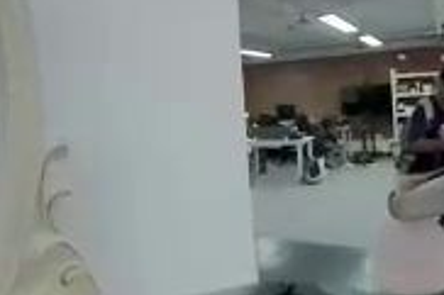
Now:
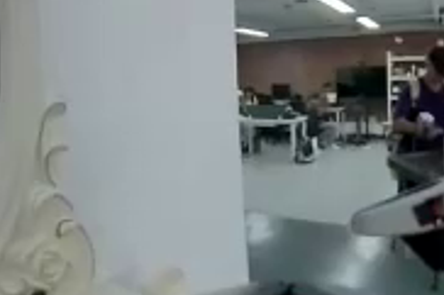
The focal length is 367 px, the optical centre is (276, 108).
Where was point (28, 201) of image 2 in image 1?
[30, 250]
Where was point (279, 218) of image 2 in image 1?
[288, 242]
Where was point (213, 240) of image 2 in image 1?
[224, 274]
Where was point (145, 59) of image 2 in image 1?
[150, 92]
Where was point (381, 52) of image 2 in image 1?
[385, 70]
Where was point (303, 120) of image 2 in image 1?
[309, 140]
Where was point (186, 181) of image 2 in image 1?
[196, 216]
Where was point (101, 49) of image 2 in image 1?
[104, 84]
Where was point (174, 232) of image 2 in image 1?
[184, 270]
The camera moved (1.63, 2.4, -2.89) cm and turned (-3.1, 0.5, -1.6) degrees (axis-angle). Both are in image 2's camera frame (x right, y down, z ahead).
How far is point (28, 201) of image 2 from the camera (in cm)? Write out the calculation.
Same point in image 1: (30, 250)
Lens distortion: too large to triangulate
Depth by eye ≈ 45.4 cm
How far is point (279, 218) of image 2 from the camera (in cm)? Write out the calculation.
Same point in image 1: (288, 242)
Lens distortion: too large to triangulate
Depth by eye ≈ 318.9 cm
